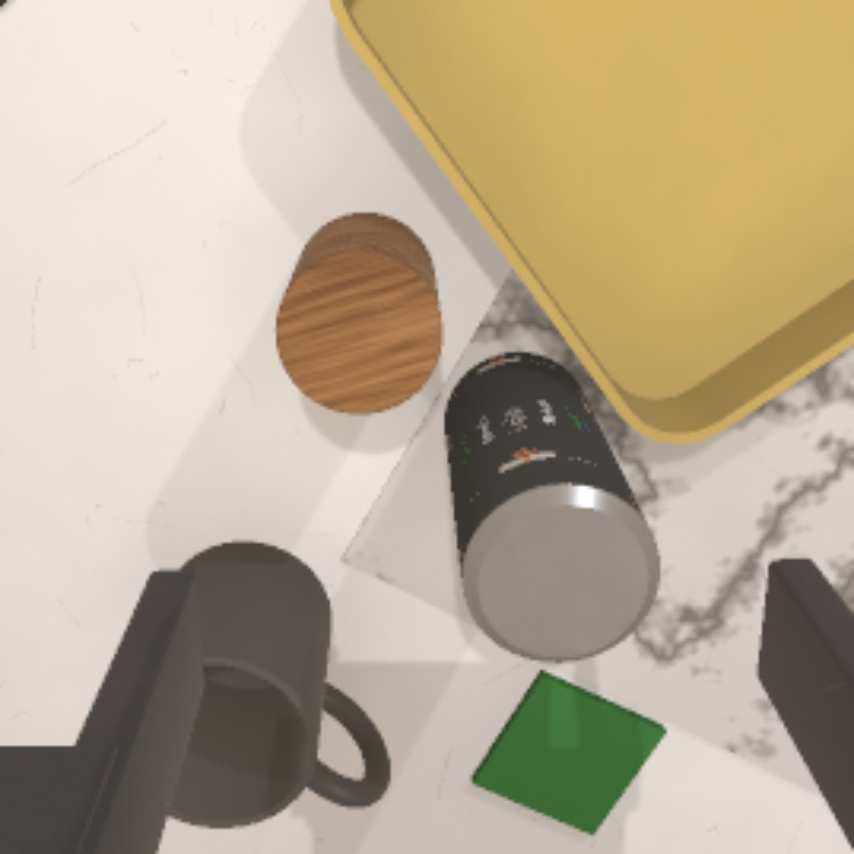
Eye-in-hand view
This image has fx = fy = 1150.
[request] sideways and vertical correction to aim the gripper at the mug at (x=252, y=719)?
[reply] left: 6.7 cm / down: 17.8 cm
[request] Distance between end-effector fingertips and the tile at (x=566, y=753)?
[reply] 34.4 cm
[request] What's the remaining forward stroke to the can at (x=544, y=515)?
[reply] 13.5 cm
